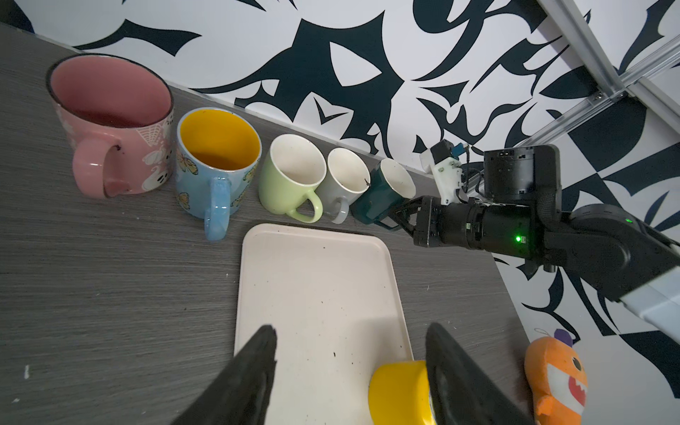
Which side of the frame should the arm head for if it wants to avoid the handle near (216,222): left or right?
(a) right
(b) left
(a) right
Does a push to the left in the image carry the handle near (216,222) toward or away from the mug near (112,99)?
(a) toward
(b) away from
(a) toward
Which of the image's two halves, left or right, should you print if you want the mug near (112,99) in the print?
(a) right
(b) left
(b) left
